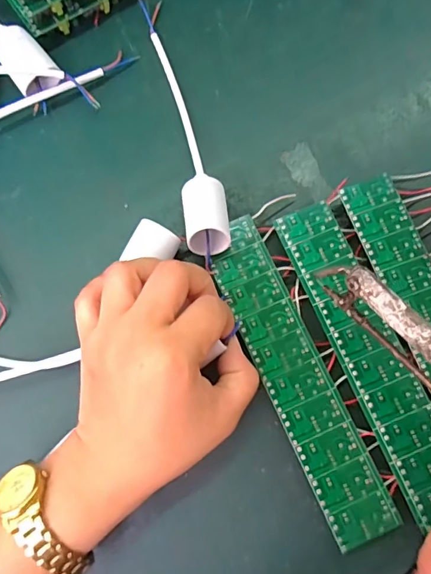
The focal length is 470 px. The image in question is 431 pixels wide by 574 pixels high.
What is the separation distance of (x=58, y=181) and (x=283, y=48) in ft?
0.636

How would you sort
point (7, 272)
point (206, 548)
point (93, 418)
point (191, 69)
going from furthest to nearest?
point (191, 69), point (7, 272), point (206, 548), point (93, 418)

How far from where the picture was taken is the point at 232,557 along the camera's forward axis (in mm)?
266

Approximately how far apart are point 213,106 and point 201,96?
1.2 centimetres

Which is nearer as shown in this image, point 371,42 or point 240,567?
point 240,567

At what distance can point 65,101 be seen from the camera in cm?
33.8

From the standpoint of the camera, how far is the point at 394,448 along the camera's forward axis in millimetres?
271

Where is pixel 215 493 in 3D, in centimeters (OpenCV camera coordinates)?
(0.0, 12.2, 27.5)

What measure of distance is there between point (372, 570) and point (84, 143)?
32.3 centimetres

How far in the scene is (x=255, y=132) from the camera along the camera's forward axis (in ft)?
1.100

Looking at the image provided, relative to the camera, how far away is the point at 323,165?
1.079 ft

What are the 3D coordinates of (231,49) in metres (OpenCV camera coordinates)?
(0.012, -0.180, 0.352)

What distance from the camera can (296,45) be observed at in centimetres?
35.1

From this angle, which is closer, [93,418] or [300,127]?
[93,418]

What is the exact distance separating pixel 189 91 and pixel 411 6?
0.613 ft

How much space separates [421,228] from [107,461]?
24.8cm

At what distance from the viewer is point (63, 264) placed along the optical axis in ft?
1.036

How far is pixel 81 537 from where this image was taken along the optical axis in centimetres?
22.7

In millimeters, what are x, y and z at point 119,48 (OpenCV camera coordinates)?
(-72, -179, 350)

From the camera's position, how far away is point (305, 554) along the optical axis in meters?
0.264

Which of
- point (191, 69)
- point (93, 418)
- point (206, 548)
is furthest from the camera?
point (191, 69)

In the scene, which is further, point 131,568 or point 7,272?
point 7,272

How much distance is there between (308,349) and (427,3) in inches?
11.46
